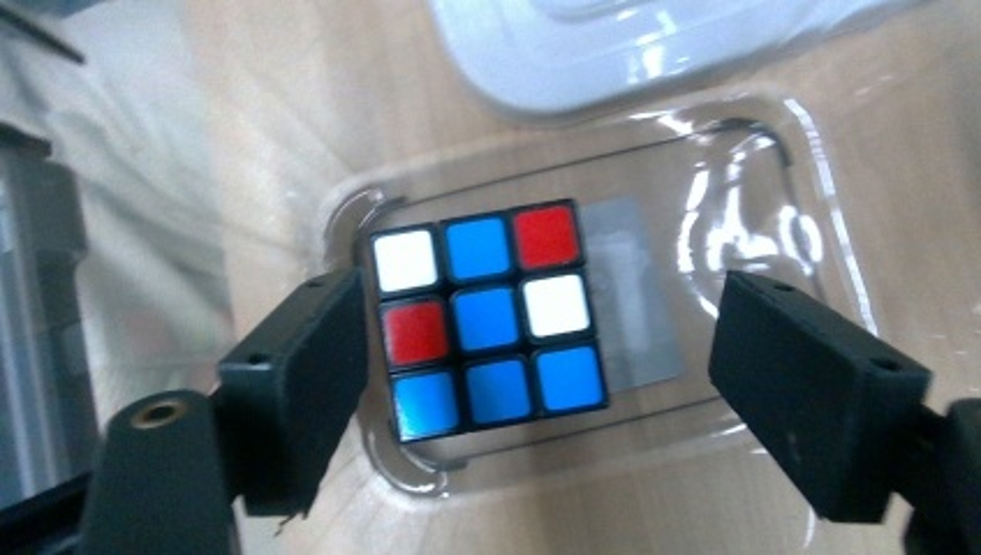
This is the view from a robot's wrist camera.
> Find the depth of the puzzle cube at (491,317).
I'd estimate 13.2 centimetres.
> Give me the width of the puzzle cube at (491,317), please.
Close to 5.5 centimetres.
